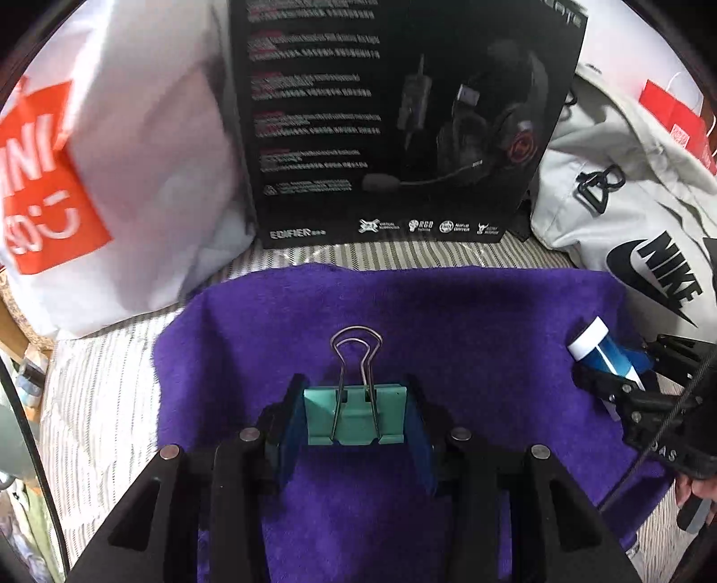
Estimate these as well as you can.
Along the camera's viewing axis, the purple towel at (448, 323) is 16.3cm out.
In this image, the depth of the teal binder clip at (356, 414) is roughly 10.5cm.
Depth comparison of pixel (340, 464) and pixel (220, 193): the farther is pixel (220, 193).
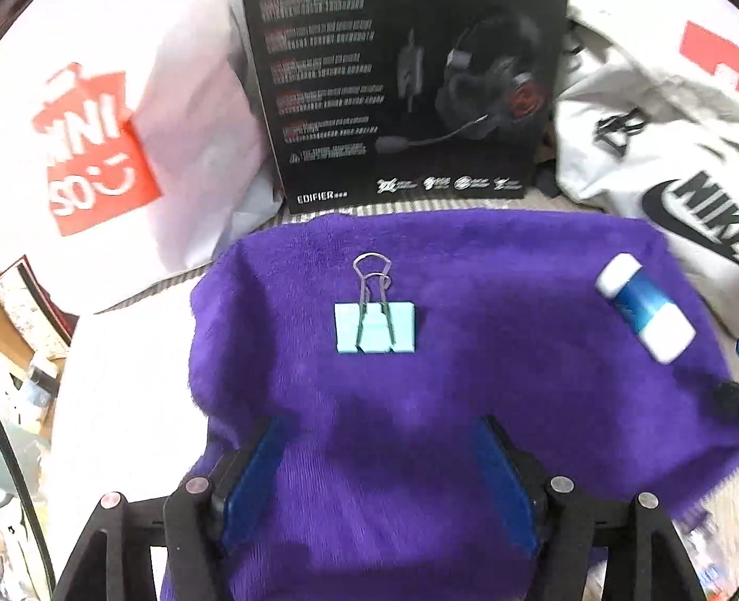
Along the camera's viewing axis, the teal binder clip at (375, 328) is 17.0cm out.
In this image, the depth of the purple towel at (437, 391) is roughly 15.9cm.
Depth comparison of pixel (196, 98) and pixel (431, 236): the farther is pixel (431, 236).
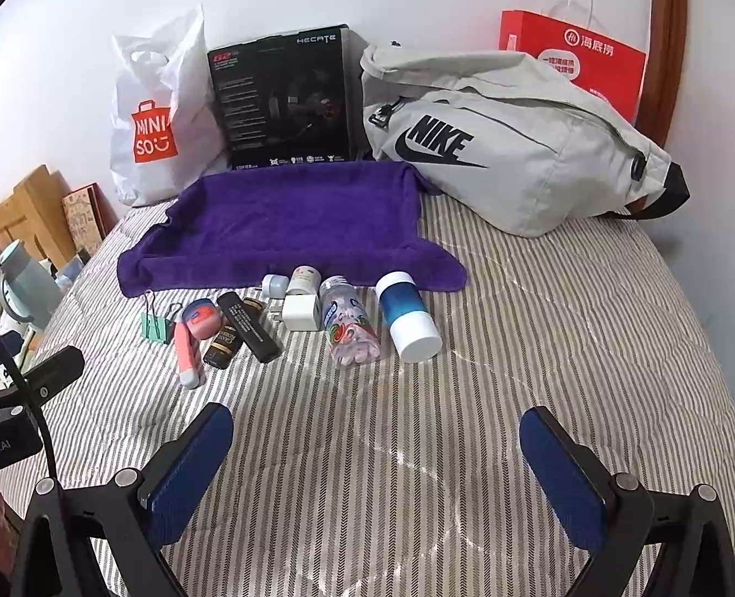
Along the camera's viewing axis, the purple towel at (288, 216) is 42.2cm out.
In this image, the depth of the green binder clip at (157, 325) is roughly 29.8cm.
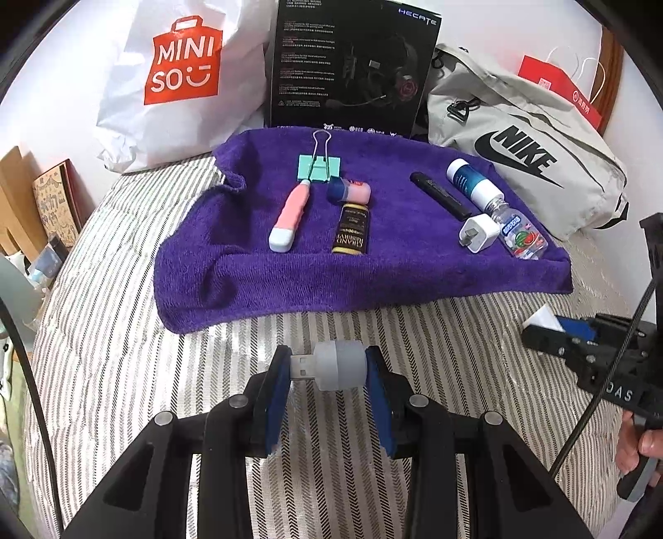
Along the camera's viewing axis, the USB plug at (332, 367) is 10.3cm out.
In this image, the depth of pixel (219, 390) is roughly 12.4cm.
